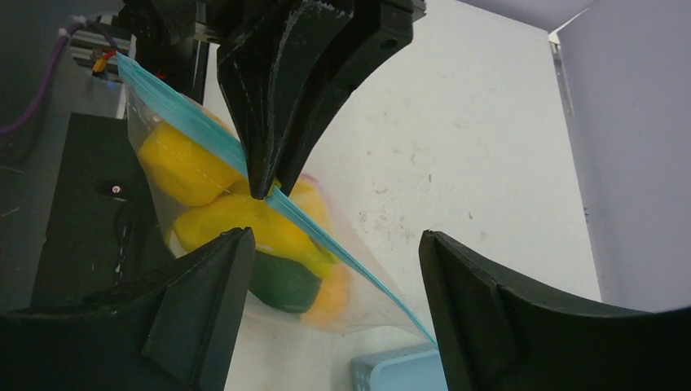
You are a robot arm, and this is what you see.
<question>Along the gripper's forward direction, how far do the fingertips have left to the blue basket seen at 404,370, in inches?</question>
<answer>About 1.6 in.</answer>
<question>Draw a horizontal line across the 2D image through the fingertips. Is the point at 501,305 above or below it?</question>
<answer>Below.</answer>
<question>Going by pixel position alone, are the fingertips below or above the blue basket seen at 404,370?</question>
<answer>Above.</answer>
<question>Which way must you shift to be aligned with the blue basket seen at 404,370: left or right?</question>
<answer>Right.</answer>
